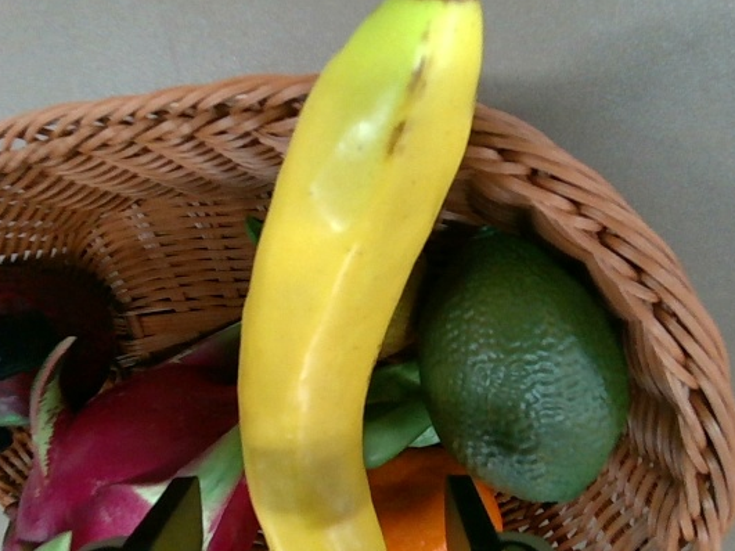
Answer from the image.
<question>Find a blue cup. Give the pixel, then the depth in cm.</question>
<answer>The camera can't see the blue cup from here.</answer>
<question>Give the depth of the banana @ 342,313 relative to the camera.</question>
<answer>Its depth is about 13 centimetres.</answer>
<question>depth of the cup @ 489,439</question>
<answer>I'd need a view that shows the cup, and this one doesn't.</answer>
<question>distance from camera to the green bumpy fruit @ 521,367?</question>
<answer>Looks like 15 centimetres.</answer>
